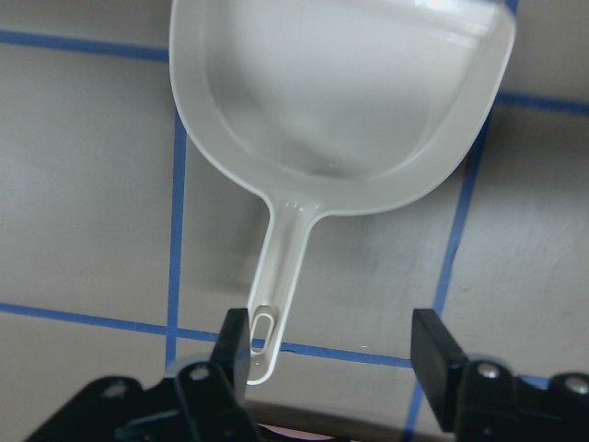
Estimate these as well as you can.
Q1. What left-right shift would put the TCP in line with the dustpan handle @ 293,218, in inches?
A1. 0.8in left

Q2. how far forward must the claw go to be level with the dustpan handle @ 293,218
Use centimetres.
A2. roughly 14.4cm

